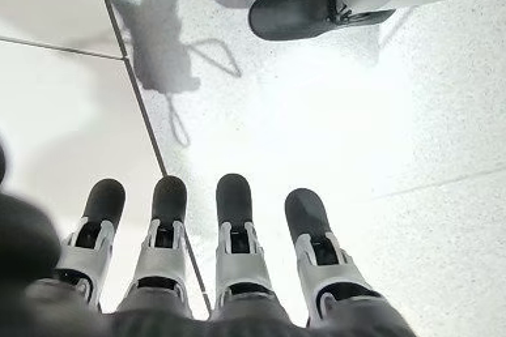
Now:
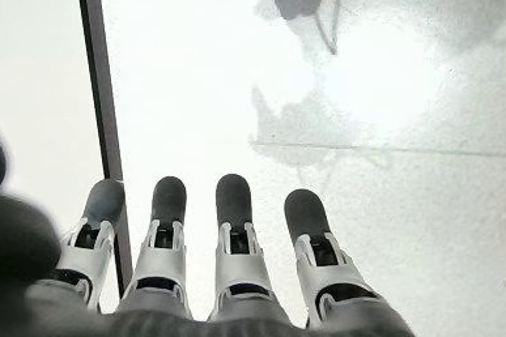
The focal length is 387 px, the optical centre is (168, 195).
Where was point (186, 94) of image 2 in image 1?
[259, 173]
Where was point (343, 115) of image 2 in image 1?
[441, 147]
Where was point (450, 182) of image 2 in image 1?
out of view
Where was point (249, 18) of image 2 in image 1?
[311, 80]
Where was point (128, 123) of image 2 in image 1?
[197, 221]
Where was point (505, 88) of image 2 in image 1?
out of view
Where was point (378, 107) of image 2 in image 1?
[477, 129]
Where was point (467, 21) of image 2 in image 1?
out of view
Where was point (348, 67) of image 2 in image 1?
[432, 99]
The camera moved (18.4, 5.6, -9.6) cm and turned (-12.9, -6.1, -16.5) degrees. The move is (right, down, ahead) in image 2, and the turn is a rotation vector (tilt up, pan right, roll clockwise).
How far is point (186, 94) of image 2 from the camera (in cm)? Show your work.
Same point in image 1: (259, 173)
Lens distortion: small
Without the rotation = (259, 173) rotated by (12.9, 6.1, 16.5) degrees = (323, 117)
Disparity in x = 323 - 186 = 137 px
Pixels from centre = 323 - 168 = 155 px
Depth = (focal length · move right - pixels from centre · move ahead) / disparity = (387 · 18.4 - 155 · (-9.6)) / 137 = (7120.8 - (-1488)) / 137 = 8608.8 / 137 = 62.8 cm
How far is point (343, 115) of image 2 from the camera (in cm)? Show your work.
Same point in image 1: (441, 147)
Lens distortion: small
Without the rotation = (441, 147) rotated by (12.9, 6.1, 16.5) degrees = (534, 145)
Disparity in x = 534 - 343 = 191 px
Pixels from centre = 534 - 168 = 366 px
Depth = (focal length · move right - pixels from centre · move ahead) / disparity = (387 · 18.4 - 366 · (-9.6)) / 191 = (7120.8 - (-3513.6)) / 191 = 10634.4 / 191 = 55.7 cm
